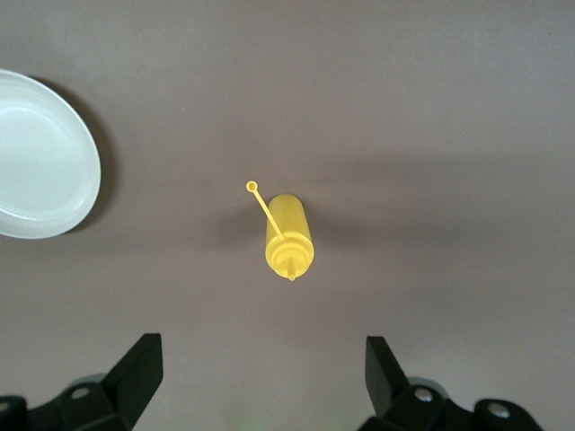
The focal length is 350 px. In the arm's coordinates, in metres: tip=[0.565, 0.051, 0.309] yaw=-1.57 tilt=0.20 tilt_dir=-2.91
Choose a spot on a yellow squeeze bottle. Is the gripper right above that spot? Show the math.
Yellow squeeze bottle: pixel (288, 238)
Where the gripper would land: (267, 191)
Error right in the picture ≈ 0.020 m
Error up in the picture ≈ -0.013 m
Picture right, in the arm's axes = (cos(yaw), sin(yaw)) = (cos(-1.57), sin(-1.57)) = (0.001, -1.000)
Picture up, in the arm's axes = (-sin(yaw), cos(yaw)) = (1.000, 0.001)
Move = error right · picture right + error up · picture up = 0.020 · (0.001, -1.000) + (-0.013) · (1.000, 0.001) = (-0.013, -0.020) m
Goal = tip + move = (0.565, 0.051) + (-0.013, -0.020) = (0.552, 0.031) m
Distance to move = √((-0.013)² + (-0.020)²) = 0.024 m
Lined up (within 0.02 m)? 0.024 ≥ 0.02, so no
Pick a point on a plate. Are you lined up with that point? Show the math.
Plate: pixel (48, 153)
Where the gripper would land: (267, 191)
Error right in the picture ≈ -0.268 m
Error up in the picture ≈ 0.055 m
Picture right, in the arm's axes = (cos(yaw), sin(yaw)) = (cos(-1.57), sin(-1.57)) = (0.001, -1.000)
Picture up, in the arm's axes = (-sin(yaw), cos(yaw)) = (1.000, 0.001)
Move = error right · picture right + error up · picture up = -0.268 · (0.001, -1.000) + 0.055 · (1.000, 0.001) = (0.055, 0.268) m
Goal = tip + move = (0.565, 0.051) + (0.055, 0.268) = (0.620, 0.319) m
Distance to move = √(0.055² + 0.268²) = 0.274 m
Lined up (within 0.02 m)? 0.274 ≥ 0.02, so no
